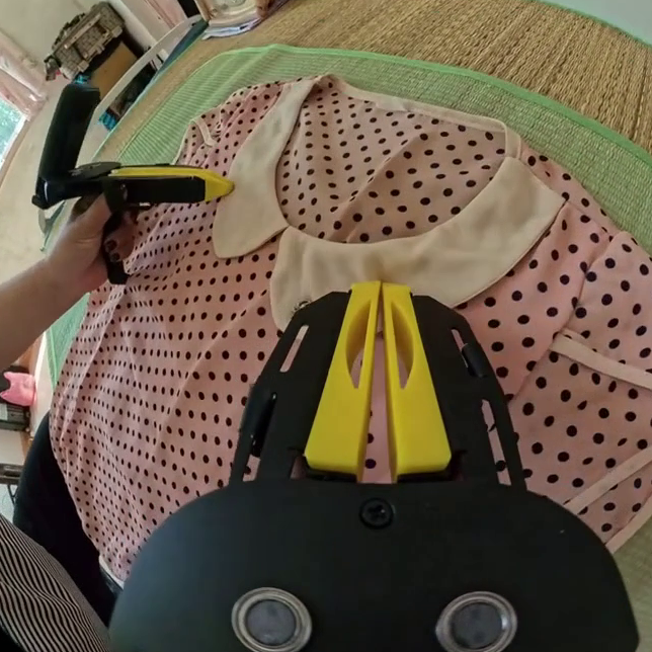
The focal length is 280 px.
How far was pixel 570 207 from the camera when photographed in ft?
0.37

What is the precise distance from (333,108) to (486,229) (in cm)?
18.3

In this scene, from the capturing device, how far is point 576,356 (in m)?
0.11

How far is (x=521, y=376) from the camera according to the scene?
118 millimetres

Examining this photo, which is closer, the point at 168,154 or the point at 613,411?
the point at 613,411

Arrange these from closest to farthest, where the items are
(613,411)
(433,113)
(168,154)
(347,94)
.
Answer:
1. (613,411)
2. (433,113)
3. (347,94)
4. (168,154)

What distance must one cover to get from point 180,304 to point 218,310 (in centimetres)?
4.9

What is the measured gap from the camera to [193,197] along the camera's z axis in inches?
8.93

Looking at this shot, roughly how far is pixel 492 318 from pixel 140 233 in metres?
0.37

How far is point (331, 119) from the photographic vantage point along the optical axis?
0.21 metres

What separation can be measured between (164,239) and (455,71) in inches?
12.97

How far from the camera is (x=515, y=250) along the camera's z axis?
0.13 meters

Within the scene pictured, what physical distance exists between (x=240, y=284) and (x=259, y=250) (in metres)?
0.03

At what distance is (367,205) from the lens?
6.80 inches

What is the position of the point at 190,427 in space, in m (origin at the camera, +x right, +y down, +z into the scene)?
(-0.109, 0.081, 0.209)

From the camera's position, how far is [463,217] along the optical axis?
14.3cm

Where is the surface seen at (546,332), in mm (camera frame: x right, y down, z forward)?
(110, 6, 114)

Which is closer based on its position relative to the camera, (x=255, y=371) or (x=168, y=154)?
(x=255, y=371)

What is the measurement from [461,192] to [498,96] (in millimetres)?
109

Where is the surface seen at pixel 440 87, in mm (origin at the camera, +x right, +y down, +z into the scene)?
(89, -199, 170)

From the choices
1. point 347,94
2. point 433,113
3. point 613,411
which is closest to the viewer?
point 613,411

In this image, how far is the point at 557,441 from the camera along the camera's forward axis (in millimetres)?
106

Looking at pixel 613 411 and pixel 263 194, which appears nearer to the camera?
pixel 613 411
